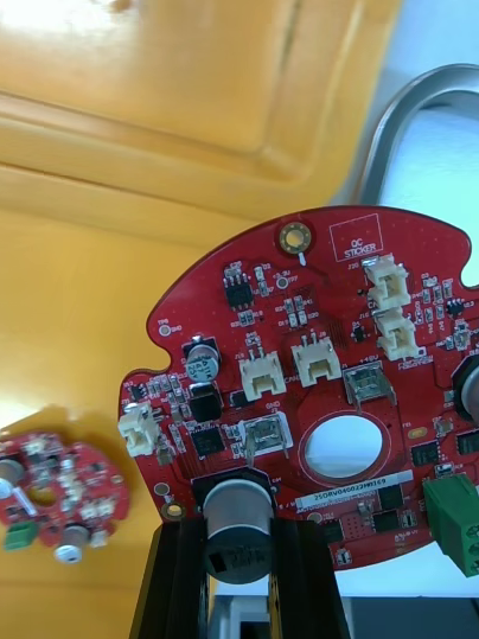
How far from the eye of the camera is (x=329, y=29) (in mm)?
168

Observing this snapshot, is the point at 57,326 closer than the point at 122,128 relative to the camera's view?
No

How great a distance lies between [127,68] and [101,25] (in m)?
0.019

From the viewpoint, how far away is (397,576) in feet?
1.241

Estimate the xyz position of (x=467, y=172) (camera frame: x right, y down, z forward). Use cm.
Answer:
(12.2, -7.9, 24.6)

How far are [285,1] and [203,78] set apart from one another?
1.92 inches

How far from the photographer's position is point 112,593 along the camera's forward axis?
1.092 ft

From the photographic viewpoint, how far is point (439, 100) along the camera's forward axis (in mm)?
209

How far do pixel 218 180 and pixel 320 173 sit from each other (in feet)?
0.125

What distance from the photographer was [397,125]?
21.0 cm

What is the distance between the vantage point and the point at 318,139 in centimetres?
16.7

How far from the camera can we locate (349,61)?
0.516ft

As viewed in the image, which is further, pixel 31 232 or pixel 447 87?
pixel 31 232

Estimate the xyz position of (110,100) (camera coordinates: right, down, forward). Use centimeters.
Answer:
(-5.8, -10.0, 21.0)

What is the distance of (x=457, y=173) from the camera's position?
0.806 feet

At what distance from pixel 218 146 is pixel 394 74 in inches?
3.68

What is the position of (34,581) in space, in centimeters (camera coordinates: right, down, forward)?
(-14.1, 18.1, 32.0)

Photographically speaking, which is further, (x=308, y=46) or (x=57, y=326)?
(x=57, y=326)

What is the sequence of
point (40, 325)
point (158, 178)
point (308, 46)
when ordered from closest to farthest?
point (158, 178) → point (308, 46) → point (40, 325)

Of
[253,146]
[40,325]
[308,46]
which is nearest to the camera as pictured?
[308,46]

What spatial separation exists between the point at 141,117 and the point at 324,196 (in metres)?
0.099

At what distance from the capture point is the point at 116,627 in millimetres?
334

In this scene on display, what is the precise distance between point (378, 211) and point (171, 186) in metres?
0.090
